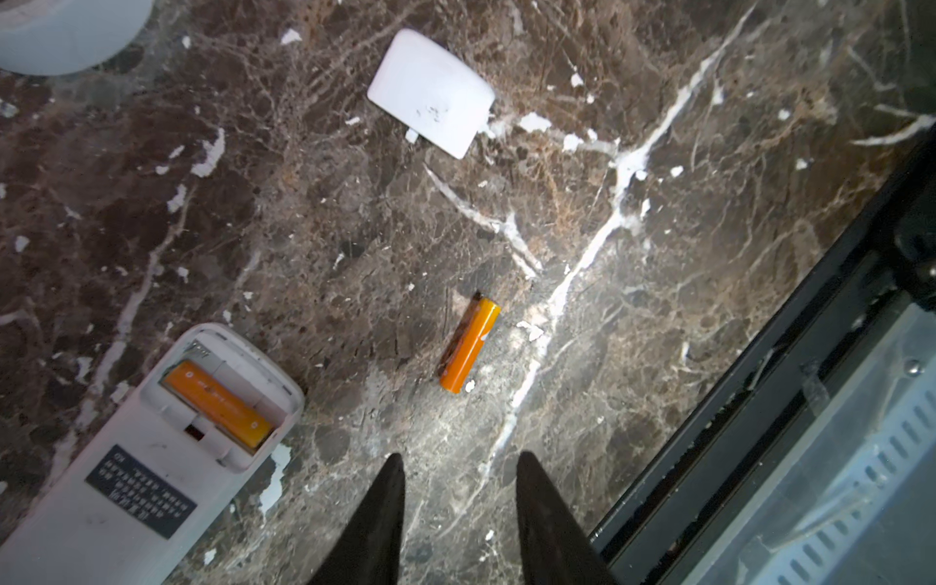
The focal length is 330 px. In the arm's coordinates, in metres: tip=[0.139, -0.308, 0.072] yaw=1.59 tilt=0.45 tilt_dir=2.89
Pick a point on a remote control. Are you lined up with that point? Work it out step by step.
Remote control: pixel (127, 476)
Going straight down, the gripper lands at: (437, 392)
Error right in the picture ≈ -0.118 m
Error up in the picture ≈ -0.018 m
Picture right, in the arm's axes = (cos(yaw), sin(yaw)) = (cos(1.59), sin(1.59)) = (-0.019, 1.000)
Picture up, in the arm's axes = (-sin(yaw), cos(yaw)) = (-1.000, -0.019)
Move = error right × picture right + error up × picture up = -0.118 × (-0.019, 1.000) + (-0.018) × (-1.000, -0.019) = (0.020, -0.118) m
Target = tip + move = (0.139, -0.308) + (0.020, -0.118) = (0.159, -0.426) m
Distance to move = √(0.020² + (-0.118)²) = 0.120 m
Lined up (within 0.02 m)? 0.120 ≥ 0.02, so no
